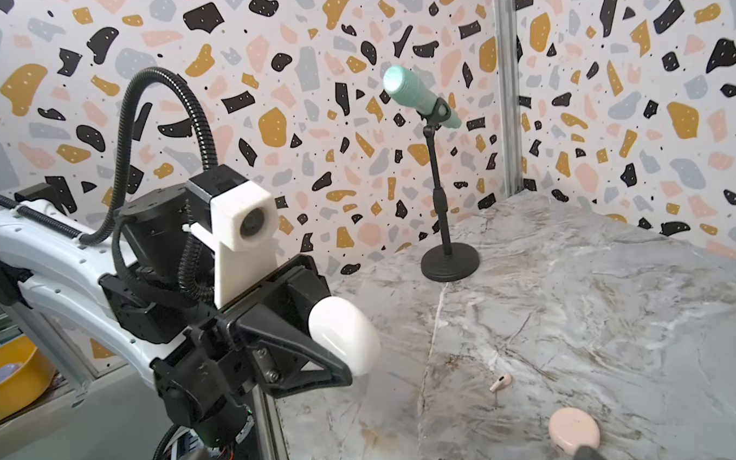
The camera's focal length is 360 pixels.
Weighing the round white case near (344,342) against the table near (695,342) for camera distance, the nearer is the round white case.
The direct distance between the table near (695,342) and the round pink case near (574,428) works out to 0.217 meters.
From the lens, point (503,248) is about 0.714 meters away.
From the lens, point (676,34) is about 0.543 meters away.
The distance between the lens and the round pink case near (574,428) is 0.360 meters.
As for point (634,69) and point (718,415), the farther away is point (634,69).
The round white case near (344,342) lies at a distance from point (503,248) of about 0.583 meters.
